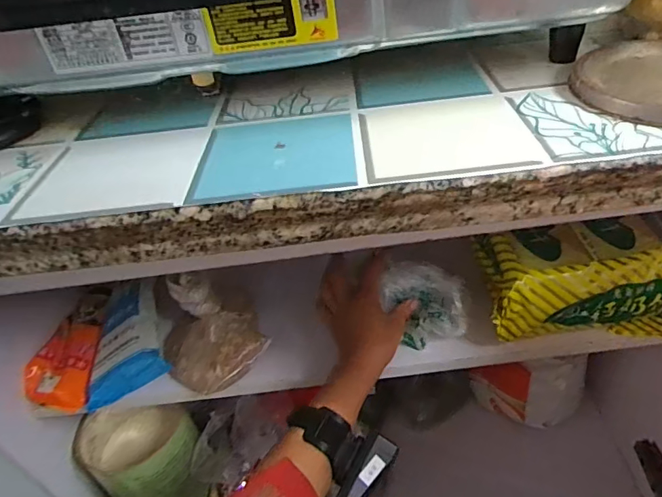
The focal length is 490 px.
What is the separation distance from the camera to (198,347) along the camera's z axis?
55.2cm

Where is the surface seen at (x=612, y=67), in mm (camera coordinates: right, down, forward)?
(193, -124, 324)

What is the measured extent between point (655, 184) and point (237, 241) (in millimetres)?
236

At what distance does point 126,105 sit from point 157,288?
1.012 feet

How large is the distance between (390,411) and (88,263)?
621 millimetres

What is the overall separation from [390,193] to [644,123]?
15.6 cm

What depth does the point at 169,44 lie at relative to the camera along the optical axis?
0.320 metres

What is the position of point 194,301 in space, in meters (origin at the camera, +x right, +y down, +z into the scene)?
(-0.151, 0.059, 0.558)

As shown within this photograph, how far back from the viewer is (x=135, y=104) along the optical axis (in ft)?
1.317

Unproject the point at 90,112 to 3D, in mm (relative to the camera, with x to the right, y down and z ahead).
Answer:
(-182, -103, 387)

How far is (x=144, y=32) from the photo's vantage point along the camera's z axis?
1.032 ft

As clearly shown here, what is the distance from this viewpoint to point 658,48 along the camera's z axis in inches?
13.37

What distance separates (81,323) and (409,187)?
1.767 feet

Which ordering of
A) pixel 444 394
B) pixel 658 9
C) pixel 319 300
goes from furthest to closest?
pixel 444 394, pixel 319 300, pixel 658 9

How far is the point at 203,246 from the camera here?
0.288 meters

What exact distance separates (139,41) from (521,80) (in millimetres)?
257

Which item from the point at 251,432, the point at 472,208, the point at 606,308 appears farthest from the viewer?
the point at 251,432

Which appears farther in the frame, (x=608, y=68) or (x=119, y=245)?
(x=608, y=68)

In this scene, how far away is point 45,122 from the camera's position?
37.6 centimetres

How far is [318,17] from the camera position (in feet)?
1.011

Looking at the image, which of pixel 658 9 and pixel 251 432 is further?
pixel 251 432

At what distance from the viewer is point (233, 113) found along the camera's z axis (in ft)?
1.180

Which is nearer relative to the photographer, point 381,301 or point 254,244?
point 254,244
